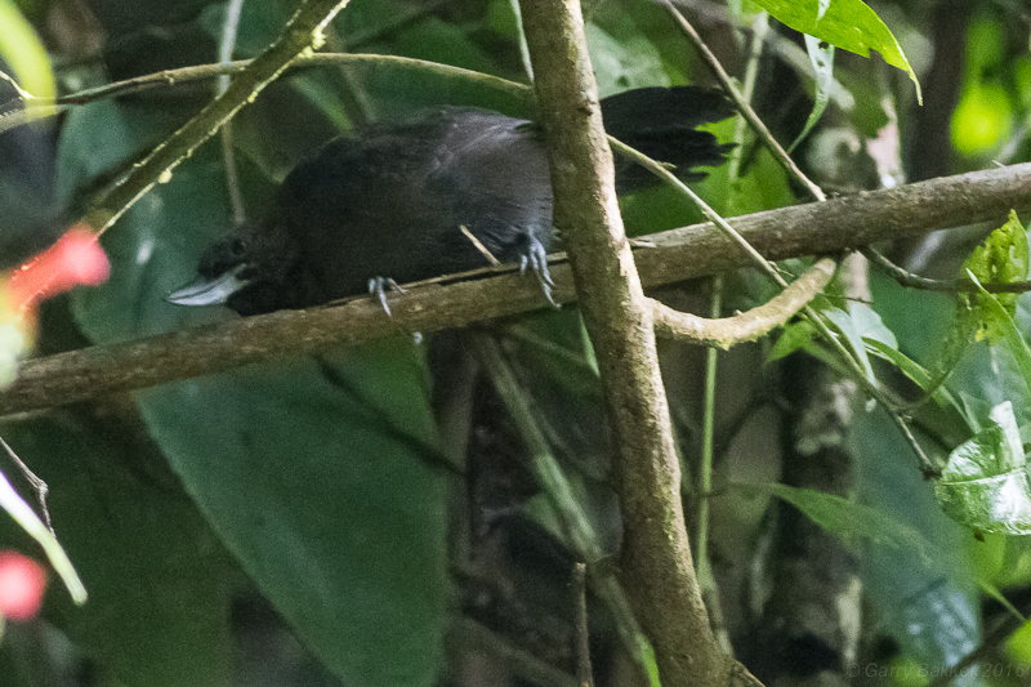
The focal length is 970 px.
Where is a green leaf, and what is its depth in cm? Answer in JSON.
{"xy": [851, 520], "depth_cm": 31.5}
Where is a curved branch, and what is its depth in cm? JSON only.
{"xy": [748, 319], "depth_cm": 25.2}
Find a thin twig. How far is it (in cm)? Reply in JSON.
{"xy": [559, 491], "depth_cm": 33.4}
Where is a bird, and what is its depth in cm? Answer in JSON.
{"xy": [433, 199], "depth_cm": 33.4}
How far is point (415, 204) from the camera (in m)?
0.33
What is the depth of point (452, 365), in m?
0.34
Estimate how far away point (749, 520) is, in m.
0.36
